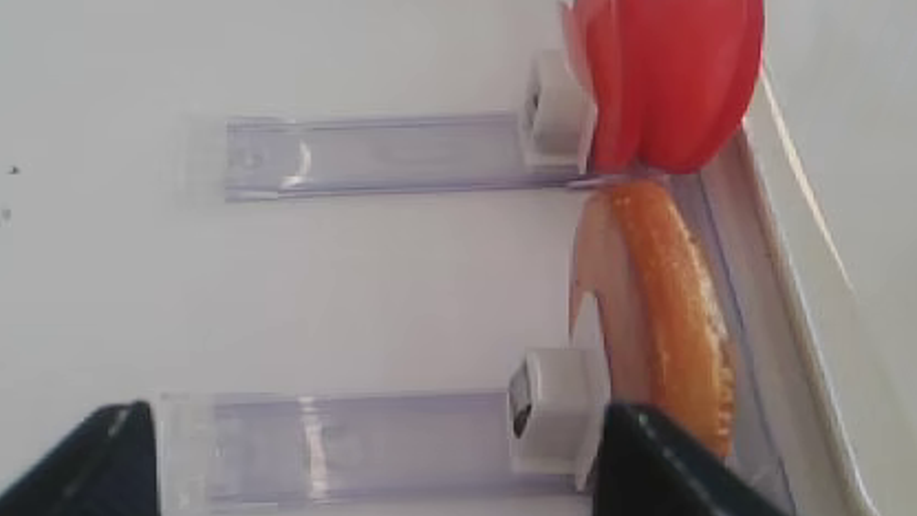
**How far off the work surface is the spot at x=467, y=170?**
Its height is 0.0 inches.

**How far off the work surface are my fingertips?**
The tips are 7.8 inches up.

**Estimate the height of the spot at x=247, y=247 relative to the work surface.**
Its height is 0.0 inches.

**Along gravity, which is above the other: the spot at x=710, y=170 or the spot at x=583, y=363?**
It's the spot at x=583, y=363.

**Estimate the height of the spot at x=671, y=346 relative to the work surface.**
Its height is 3.8 inches.

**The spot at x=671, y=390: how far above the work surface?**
It's 3.6 inches up.

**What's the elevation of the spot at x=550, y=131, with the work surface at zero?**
It's 0.9 inches up.

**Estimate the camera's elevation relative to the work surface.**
The camera is at 12.3 inches.

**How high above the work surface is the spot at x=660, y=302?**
It's 3.9 inches up.

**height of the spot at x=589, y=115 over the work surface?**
It's 1.5 inches up.

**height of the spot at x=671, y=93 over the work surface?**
It's 2.0 inches up.

